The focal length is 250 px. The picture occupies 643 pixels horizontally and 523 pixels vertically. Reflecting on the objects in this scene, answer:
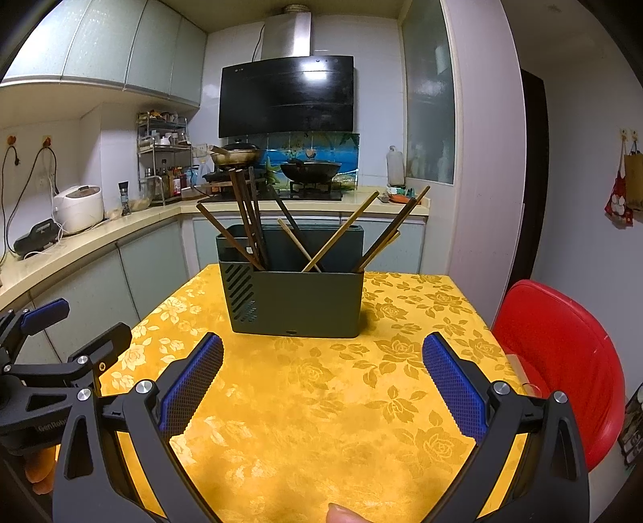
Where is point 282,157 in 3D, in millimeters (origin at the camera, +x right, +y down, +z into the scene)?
(-244, -701, 1469)

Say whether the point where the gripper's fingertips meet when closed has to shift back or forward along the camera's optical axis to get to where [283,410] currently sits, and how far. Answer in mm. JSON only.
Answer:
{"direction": "forward", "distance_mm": 120}

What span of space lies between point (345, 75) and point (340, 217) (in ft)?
2.994

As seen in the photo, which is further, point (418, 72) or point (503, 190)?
point (418, 72)

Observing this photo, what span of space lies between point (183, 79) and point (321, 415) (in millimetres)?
1834

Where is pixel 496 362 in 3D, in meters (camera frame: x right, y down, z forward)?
(0.276, 0.150, 0.293)

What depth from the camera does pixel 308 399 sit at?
0.267 metres

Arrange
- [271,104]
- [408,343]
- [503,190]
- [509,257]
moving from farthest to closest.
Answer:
[271,104]
[509,257]
[503,190]
[408,343]

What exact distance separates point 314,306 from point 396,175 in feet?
4.077

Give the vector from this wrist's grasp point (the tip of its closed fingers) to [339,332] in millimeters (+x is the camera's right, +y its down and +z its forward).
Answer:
(28, 66, 246)

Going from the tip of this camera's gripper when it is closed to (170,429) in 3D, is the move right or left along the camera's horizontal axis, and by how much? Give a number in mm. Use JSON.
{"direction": "left", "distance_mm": 44}

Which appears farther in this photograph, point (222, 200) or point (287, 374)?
point (222, 200)

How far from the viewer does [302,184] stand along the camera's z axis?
4.221ft

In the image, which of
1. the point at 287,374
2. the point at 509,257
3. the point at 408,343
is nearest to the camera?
the point at 287,374

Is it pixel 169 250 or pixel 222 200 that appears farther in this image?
pixel 222 200

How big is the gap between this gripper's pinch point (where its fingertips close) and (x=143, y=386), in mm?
93

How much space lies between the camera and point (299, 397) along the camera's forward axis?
26.9 centimetres

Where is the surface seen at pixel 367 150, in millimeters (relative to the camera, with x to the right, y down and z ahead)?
(294, -730, 1413)

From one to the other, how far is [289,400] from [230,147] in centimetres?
127.4

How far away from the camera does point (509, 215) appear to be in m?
0.703

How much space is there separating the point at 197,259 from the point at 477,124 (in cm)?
137.4

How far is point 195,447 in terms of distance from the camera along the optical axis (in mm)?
186

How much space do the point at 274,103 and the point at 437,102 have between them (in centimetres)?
92.7

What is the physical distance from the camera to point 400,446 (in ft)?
0.655

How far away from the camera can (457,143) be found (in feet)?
2.142

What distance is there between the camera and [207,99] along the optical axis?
1.316 metres

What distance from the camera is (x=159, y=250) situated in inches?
37.72
